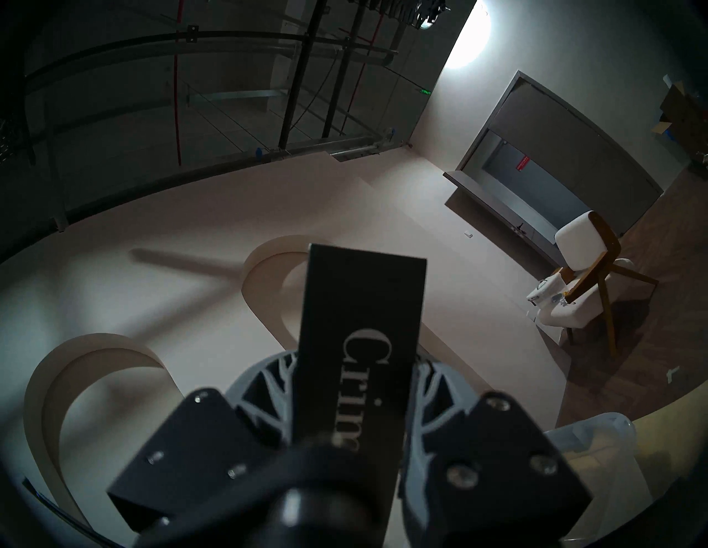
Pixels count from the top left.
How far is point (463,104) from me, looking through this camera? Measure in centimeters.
The depth of point (463,104) is 325.8 centimeters.
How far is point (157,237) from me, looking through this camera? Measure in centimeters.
The depth of point (157,237) is 151.5 centimeters.
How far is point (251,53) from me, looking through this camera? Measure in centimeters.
The depth of point (251,53) is 314.7 centimeters.
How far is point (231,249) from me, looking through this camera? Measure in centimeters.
The depth of point (231,249) is 163.6 centimeters.
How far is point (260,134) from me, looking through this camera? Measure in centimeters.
The depth of point (260,134) is 385.3 centimeters.
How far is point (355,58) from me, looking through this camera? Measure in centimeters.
The depth of point (355,58) is 432.2 centimeters.
